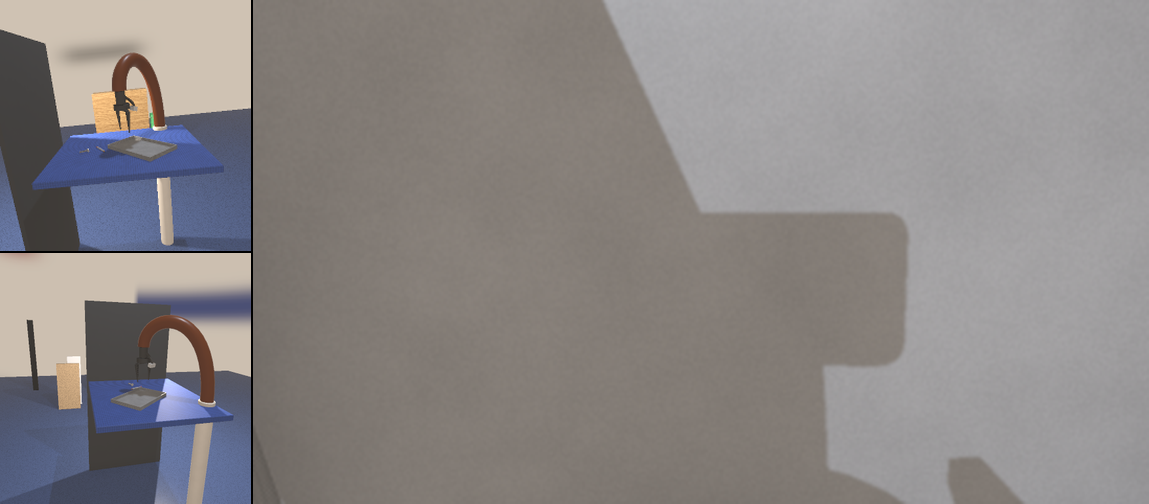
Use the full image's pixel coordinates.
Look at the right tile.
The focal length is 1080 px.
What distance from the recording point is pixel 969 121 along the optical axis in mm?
181

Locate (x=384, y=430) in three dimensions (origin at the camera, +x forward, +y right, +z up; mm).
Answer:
(190, -56, -32)

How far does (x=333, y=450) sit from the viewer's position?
0.625 feet

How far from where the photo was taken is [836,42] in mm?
177

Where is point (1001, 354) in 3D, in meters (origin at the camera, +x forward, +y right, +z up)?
(0.191, 0.052, -0.018)

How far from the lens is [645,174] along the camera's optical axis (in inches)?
7.12

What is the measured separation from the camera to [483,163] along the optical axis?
0.588ft

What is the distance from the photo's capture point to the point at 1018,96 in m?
0.180

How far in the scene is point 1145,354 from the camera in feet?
0.631

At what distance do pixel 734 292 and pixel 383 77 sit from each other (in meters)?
0.068

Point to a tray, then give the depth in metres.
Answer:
[756,251], 0.185 metres

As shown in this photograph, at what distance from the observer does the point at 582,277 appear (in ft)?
0.606
